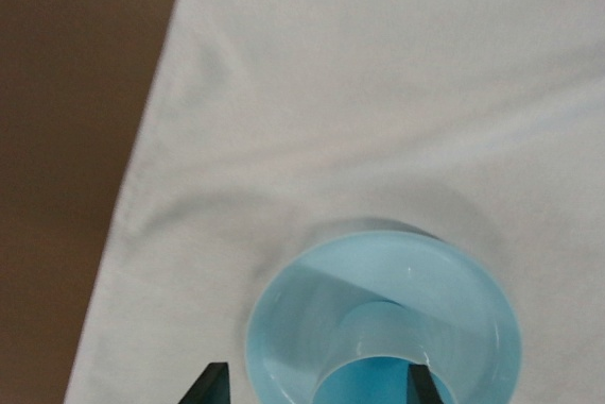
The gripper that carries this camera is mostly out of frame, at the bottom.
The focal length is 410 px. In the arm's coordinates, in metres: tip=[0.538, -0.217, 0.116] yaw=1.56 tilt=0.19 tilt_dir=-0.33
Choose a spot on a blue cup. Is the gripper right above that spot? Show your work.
Blue cup: at (368, 304)
Going straight down, the gripper lands at: (337, 289)
Offset right in the picture: about 0.021 m
Offset up in the picture: about -0.011 m
Picture right, in the arm's axes = (cos(yaw), sin(yaw)) = (cos(1.56), sin(1.56)) = (0.011, 1.000)
Picture up, in the arm's axes = (-sin(yaw), cos(yaw)) = (-1.000, 0.011)
Move = offset right * picture right + offset up * picture up = 0.021 * (0.011, 1.000) + (-0.011) * (-1.000, 0.011) = (0.011, 0.021) m
Target = tip + move = (0.538, -0.217) + (0.011, 0.021) = (0.549, -0.196) m
Length of the move = sqrt(0.011^2 + 0.021^2) = 0.024 m
Lined up (within 0.02 m)? 0.024 >= 0.02, so no
